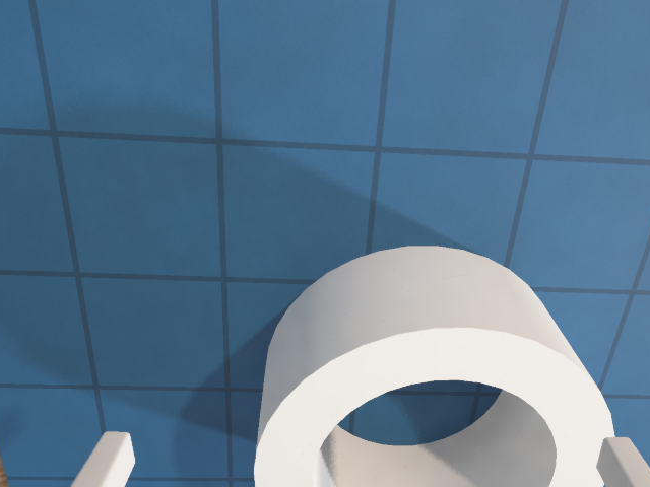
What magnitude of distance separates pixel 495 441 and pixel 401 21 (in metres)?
0.155

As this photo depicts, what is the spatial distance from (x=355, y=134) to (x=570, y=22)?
6.9cm

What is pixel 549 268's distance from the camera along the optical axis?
7.83 inches

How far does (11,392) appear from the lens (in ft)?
0.717

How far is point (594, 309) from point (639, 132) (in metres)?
0.067

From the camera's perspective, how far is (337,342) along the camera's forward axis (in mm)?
160

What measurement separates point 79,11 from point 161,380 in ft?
0.427

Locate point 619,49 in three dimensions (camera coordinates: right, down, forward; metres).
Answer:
(0.087, -0.057, 0.165)

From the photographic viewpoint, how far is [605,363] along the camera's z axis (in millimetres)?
219

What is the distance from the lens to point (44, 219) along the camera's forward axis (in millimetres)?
187

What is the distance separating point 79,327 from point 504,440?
6.33 inches

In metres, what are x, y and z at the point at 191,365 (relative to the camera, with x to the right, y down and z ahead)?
(-0.050, 0.046, 0.215)

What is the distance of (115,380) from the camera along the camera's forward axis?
0.217m

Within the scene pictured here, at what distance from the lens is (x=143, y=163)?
179 millimetres

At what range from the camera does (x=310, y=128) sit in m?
0.175

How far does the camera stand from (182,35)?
0.532ft

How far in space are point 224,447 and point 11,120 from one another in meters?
0.145

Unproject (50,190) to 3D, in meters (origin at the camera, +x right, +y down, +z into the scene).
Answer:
(-0.086, -0.017, 0.182)
